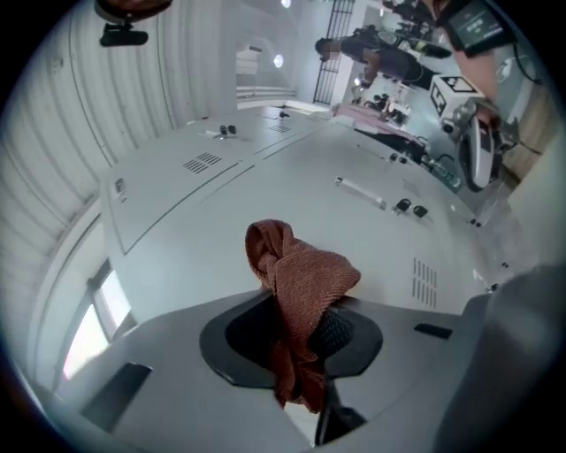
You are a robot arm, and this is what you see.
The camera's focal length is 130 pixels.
Question: What's the distance to the point at <360, 153> from the camera position?
Answer: Around 35.4cm

Question: How distant is the point at <360, 153> from the point at <294, 264>?
Answer: Around 42.9cm

Question: Tell me which of the point at <343, 119> and the point at <294, 264> is more distant from the lens.
Answer: The point at <343, 119>

Question: Given 8cm, is the point at <343, 238> nearer the camera than that? Yes or no?
Answer: No

